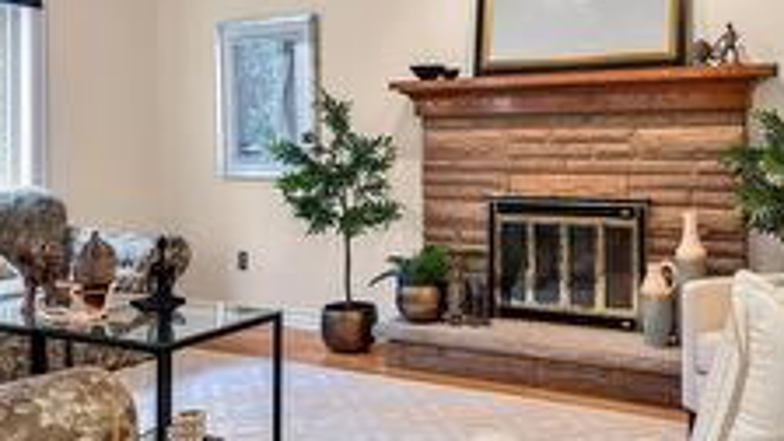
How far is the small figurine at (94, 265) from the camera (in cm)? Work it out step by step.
Endpoints: (98, 232), (88, 308)
True size ≈ 23.4 cm
Size in pixels = √((98 − 88)² + (308 − 232)²) = 77 px
Focal length ≈ 880 px
Depth = focal length × true size / size in pixels = 880 × 23.4 / 77 = 267.4 cm
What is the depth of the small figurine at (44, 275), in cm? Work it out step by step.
Endpoints: (19, 248), (31, 313)
True size ≈ 20.4 cm
Size in pixels = √((31 − 19)² + (313 − 248)²) = 66 px
Depth = focal length × true size / size in pixels = 880 × 20.4 / 66 = 272.0 cm
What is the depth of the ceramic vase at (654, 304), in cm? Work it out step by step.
Endpoints: (656, 262), (656, 346)
True size ≈ 36.0 cm
Size in pixels = 346 − 262 = 84 px
Depth = focal length × true size / size in pixels = 880 × 36.0 / 84 = 377.1 cm
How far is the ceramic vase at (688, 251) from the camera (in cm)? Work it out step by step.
Endpoints: (690, 210), (690, 280)
True size ≈ 30.3 cm
Size in pixels = 280 − 210 = 70 px
Depth = focal length × true size / size in pixels = 880 × 30.3 / 70 = 380.9 cm
